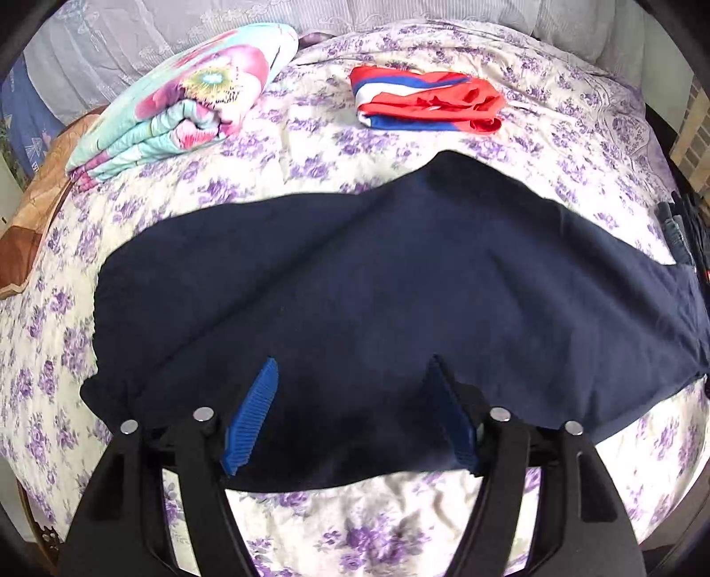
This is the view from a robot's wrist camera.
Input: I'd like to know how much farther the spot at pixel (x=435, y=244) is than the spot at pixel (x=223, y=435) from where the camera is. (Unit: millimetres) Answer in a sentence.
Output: Along the optical axis, the spot at pixel (x=435, y=244) is offset behind the spot at pixel (x=223, y=435) by 114 millimetres.
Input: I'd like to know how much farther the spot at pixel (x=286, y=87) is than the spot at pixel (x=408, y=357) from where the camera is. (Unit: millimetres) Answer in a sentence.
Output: Along the optical axis, the spot at pixel (x=286, y=87) is offset behind the spot at pixel (x=408, y=357) by 241 millimetres.
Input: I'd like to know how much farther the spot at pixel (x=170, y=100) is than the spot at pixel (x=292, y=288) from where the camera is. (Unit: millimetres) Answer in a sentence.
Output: Along the optical axis, the spot at pixel (x=170, y=100) is offset behind the spot at pixel (x=292, y=288) by 72 millimetres.
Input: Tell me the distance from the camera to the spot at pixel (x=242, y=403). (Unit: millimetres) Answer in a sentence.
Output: The spot at pixel (x=242, y=403) lies at roughly 79 millimetres from the camera.
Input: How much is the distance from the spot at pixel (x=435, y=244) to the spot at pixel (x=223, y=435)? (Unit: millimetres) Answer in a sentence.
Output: A straight line from the spot at pixel (x=435, y=244) to the spot at pixel (x=223, y=435) would be 166 millimetres long.
